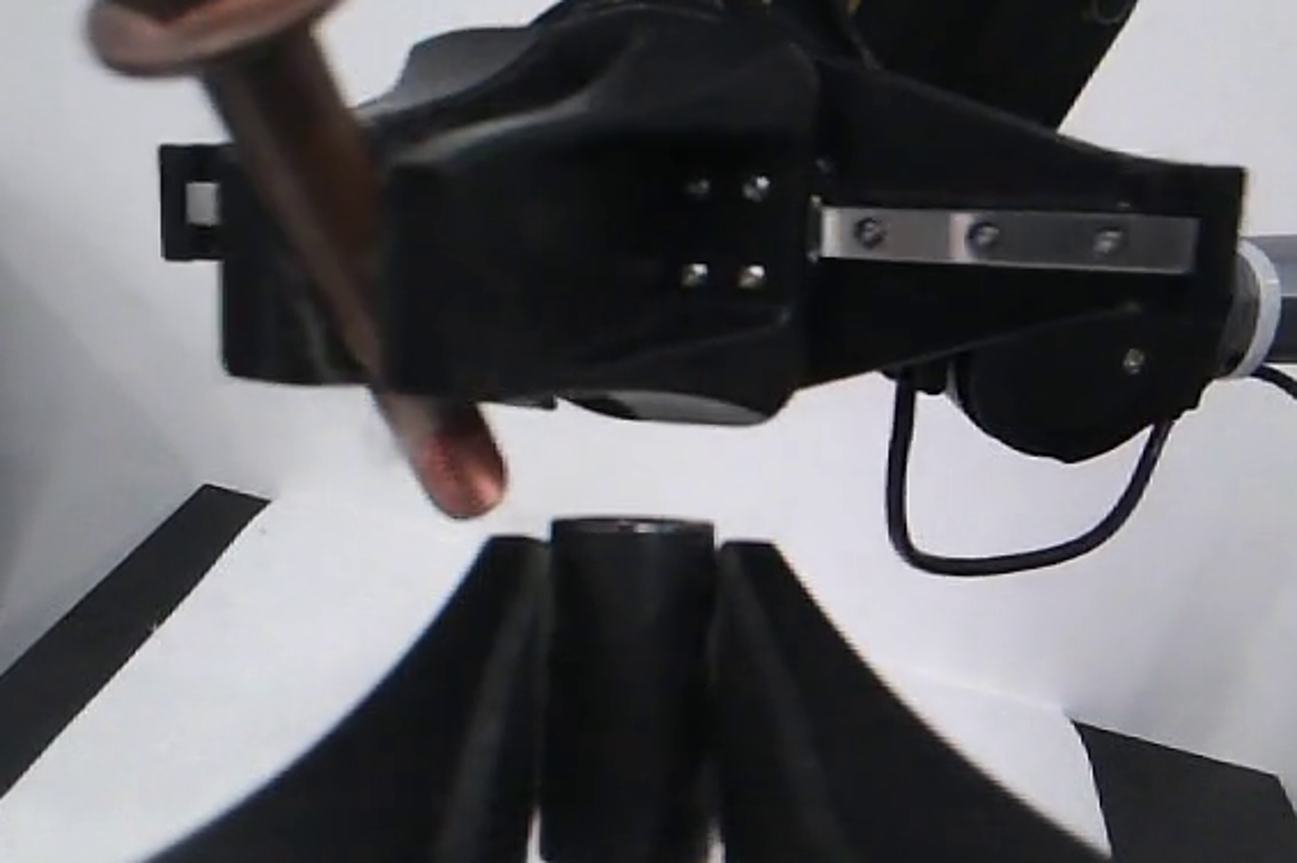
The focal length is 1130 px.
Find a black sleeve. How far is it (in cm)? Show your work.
Pixel: (630, 714)
Edge pixels: (547, 698), (708, 703)
Apparent size = √((708 − 547)² + (703 − 698)²) = 161 px
Actual size ≈ 1.5 cm
Depth = focal length × actual size ÷ apparent size = 1130 × 1.5 ÷ 161 = 10.5 cm
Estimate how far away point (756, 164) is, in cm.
13.6
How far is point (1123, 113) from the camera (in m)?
0.597
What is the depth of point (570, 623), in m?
0.106
